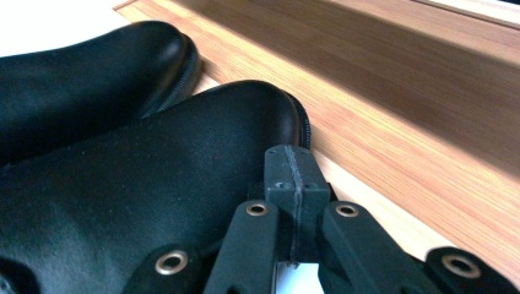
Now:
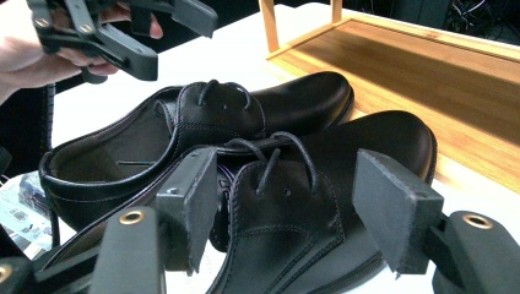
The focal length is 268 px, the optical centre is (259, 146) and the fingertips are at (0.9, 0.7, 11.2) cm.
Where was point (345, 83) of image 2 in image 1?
[178, 39]
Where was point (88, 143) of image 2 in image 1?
out of view
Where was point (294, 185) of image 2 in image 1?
out of view
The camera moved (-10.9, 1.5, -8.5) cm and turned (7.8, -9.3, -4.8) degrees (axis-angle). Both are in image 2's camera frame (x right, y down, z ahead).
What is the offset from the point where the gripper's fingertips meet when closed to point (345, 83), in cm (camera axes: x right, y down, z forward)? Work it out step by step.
In image 1: (178, 39)
Lens distortion: small
With the camera's turn undone = (178, 39) rotated by (-7.8, 9.3, 4.8) degrees = (233, 78)
Parallax in x = 233 - 345 = -112 px
Pixels from centre = 233 - 259 = -26 px
Depth = (focal length × move right - pixels from centre × move ahead) / parallax = (268 × (-10.9) - (-26) × (-8.5)) / (-112) = (-2921.2 - 221) / (-112) = -3142.2 / (-112) = 28.1 cm
Right of the camera = (x - centre x) × depth / focal length = (345 - 259) × 28.1 / 268 = 9.0 cm
Down from the camera = (y - centre y) × depth / focal length = (83 - 146) × 28.1 / 268 = -6.6 cm
Offset = (right, down, depth) - fingertips = (9.0, -6.6, 28.1) - (0.9, 0.7, 11.2) = (8.1, -7.3, 16.9) cm
If I closed now, would that point be between the fingertips? no
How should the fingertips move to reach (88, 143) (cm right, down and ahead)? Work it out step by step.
In image 1: out of view, so can't triangulate
Depth by eye ≈ 19.5 cm
Right of the camera ≈ -12.6 cm
Down from the camera ≈ -0.2 cm
Offset = (right, down, depth) - fingertips = (-12.6, -0.2, 19.5) - (0.9, 0.7, 11.2) = (-13.5, -0.9, 8.3) cm
If I closed now, would that point be between the fingertips? no
